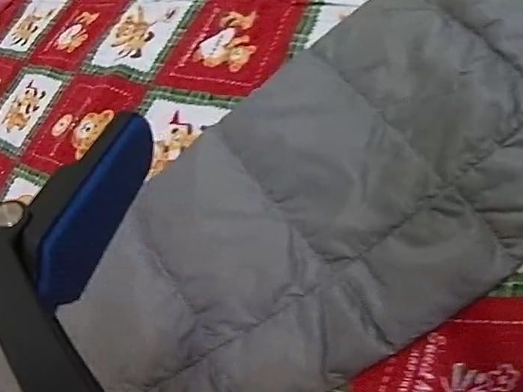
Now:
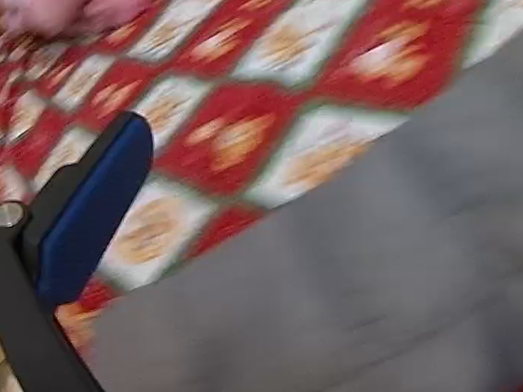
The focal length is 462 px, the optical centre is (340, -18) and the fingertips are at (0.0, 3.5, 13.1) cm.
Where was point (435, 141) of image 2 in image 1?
[260, 127]
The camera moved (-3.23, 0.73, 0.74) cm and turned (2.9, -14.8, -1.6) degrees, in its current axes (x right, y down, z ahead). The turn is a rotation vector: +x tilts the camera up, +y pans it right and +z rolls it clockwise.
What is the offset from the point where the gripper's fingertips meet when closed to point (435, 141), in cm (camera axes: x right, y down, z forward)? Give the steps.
Match in image 1: (260, 127)
Lens distortion: too large to triangulate
Depth ≈ 22.3 cm
Right of the camera ≈ 4.9 cm
Down from the camera ≈ 8.1 cm
Offset = (right, down, depth) - fingertips = (4.9, 8.1, 22.3) - (0.0, 3.5, 13.1) = (4.9, 4.6, 9.2) cm
If I closed now, would that point be between the fingertips? no
